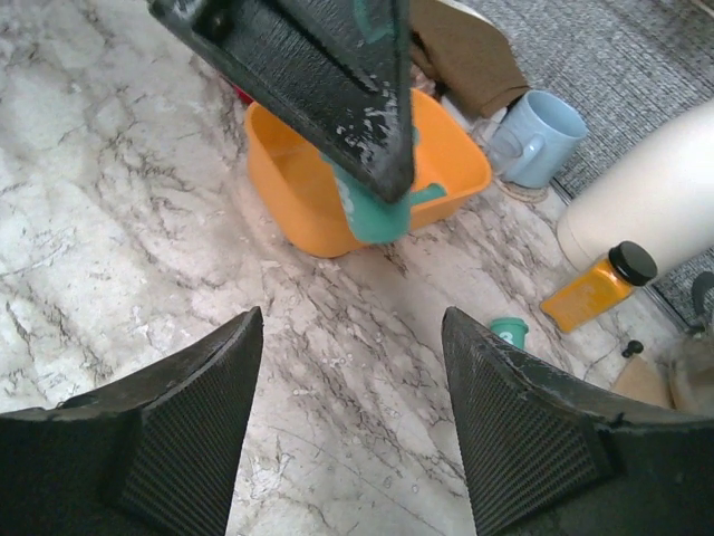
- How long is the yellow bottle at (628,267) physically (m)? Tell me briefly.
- Looks like 0.109 m.
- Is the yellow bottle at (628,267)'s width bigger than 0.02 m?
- Yes
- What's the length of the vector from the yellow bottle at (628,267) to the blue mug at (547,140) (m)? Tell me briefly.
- Roughly 0.202 m.
